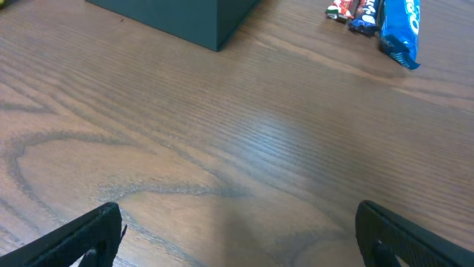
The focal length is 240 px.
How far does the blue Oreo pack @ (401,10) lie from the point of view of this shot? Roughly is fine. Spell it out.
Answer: Twenty-nine centimetres
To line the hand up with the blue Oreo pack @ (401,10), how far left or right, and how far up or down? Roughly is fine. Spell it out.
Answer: Twenty centimetres right, then nine centimetres up
